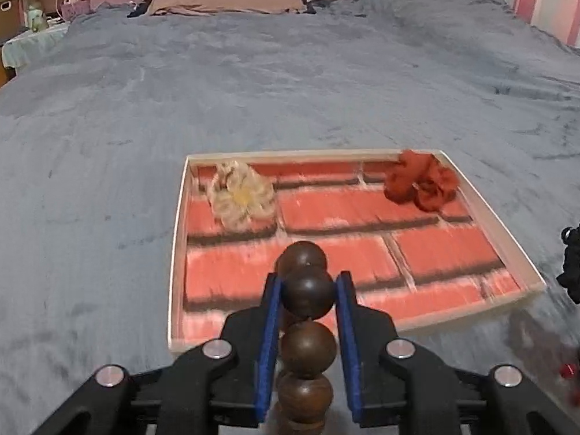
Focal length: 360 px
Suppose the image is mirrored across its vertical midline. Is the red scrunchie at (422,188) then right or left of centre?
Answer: left
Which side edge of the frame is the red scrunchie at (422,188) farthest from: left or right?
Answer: left
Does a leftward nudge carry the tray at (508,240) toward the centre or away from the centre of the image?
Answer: toward the centre
